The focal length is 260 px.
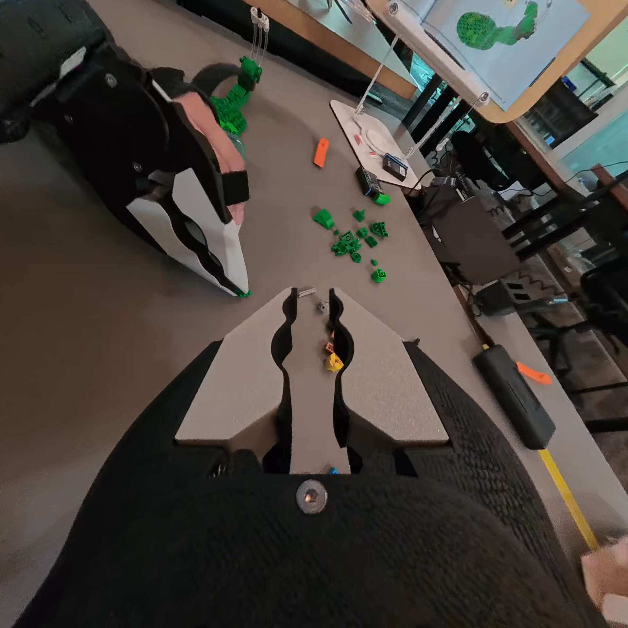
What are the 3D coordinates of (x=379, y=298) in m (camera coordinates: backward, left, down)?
(-0.338, -0.084, -0.019)

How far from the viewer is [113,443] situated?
0.159 m

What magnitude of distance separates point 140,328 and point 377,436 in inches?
7.60

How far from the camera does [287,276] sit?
0.283 m

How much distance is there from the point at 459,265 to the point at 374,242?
218mm

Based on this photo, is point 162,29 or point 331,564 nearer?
point 331,564

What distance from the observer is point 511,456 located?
0.060 m

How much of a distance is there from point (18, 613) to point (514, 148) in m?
2.143

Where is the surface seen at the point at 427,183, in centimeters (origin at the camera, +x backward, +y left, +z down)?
(-59.9, -25.8, -29.8)

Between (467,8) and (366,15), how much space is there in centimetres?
59.6

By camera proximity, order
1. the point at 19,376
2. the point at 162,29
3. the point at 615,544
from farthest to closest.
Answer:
the point at 162,29 > the point at 615,544 > the point at 19,376

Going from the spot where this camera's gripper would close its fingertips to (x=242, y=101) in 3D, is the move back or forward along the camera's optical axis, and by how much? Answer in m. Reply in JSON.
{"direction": "forward", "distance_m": 0.225}

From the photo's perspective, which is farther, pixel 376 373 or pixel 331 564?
pixel 376 373

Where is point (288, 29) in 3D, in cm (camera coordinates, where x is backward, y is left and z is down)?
(-50.2, 4.8, -54.2)

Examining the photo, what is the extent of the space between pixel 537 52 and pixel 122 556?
26.37 inches

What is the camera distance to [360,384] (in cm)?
7.9

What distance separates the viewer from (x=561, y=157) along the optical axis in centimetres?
286.4

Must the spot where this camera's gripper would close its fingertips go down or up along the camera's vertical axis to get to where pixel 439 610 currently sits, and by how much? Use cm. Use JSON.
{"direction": "down", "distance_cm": 5.6}

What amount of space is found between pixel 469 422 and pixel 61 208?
0.295 meters

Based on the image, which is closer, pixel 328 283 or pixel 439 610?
pixel 439 610

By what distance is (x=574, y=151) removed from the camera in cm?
281.7

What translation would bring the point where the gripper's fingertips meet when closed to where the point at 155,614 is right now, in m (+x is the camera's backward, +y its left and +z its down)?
(0.116, 0.022, 0.056)

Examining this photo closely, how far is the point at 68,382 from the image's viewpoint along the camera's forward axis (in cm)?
16.2

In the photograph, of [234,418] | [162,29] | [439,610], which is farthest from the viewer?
[162,29]

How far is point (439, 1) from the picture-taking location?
15.08 inches

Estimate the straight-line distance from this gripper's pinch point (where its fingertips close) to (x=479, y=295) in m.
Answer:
0.410

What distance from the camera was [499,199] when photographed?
3142 mm
